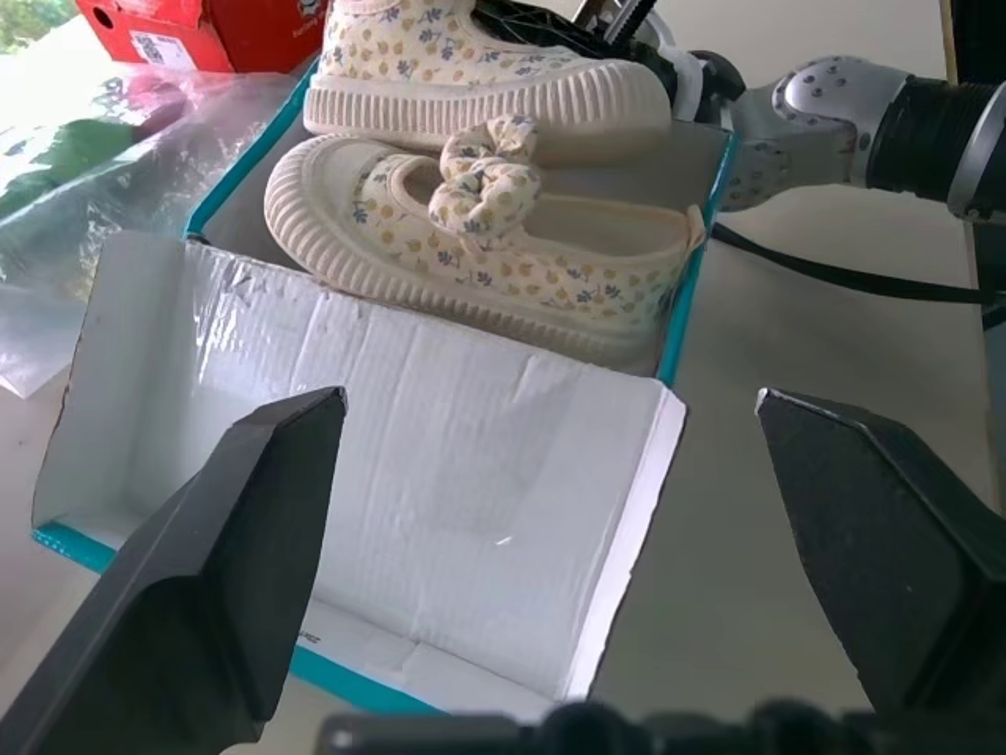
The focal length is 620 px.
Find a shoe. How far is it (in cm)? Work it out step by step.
Pixel: (459, 239)
Endpoints: (281, 160), (680, 275)
Size in the image = √((680 − 281)² + (275 − 160)²) = 415 px
True size ≈ 14.9 cm
Depth = focal length × true size / size in the image = 620 × 14.9 / 415 = 22.3 cm
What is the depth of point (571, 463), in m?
0.212
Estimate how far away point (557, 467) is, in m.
0.213
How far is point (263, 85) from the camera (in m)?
0.434
